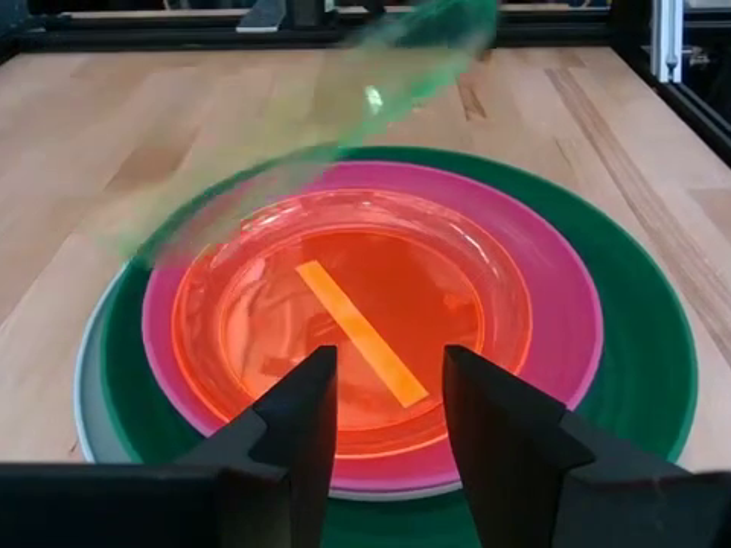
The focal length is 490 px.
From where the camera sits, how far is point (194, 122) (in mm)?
443

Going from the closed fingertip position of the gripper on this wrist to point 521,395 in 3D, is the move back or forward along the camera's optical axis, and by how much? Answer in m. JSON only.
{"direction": "back", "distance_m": 0.029}

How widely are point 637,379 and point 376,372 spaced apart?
0.11m

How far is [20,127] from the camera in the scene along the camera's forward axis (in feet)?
1.44

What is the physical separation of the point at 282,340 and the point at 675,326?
0.17 metres

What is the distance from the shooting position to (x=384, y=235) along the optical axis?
0.26 metres

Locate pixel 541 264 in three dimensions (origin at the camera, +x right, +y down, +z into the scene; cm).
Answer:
(7.7, -0.4, 22.1)

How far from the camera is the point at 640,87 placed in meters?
0.49

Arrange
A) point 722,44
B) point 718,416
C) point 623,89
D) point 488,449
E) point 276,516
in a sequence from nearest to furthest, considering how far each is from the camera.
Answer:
point 276,516, point 488,449, point 718,416, point 623,89, point 722,44

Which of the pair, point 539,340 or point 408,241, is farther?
point 408,241

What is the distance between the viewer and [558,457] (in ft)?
0.20

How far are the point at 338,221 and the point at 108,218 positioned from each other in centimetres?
17.9

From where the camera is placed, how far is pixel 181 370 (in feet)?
0.62

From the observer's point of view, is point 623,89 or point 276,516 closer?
point 276,516

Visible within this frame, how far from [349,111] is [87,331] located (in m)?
0.31

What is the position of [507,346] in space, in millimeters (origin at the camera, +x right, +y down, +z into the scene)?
(55, 28, 195)

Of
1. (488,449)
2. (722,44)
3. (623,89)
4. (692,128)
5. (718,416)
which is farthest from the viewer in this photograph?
(722,44)

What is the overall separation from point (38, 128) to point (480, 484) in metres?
0.51

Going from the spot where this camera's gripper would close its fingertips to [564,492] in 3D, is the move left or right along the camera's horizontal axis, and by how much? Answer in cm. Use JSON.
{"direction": "right", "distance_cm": 1.9}

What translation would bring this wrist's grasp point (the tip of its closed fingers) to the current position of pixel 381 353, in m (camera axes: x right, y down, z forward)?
(0.002, 0.014, 0.099)

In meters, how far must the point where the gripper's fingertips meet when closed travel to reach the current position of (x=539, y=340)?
0.10

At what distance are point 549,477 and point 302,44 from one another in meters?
0.60

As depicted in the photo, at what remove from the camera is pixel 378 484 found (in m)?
0.15

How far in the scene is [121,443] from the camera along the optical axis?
0.552ft

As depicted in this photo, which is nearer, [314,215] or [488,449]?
[488,449]

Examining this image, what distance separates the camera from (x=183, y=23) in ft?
1.99

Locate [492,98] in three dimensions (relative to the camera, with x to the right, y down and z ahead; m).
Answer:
(0.120, -0.167, 0.474)
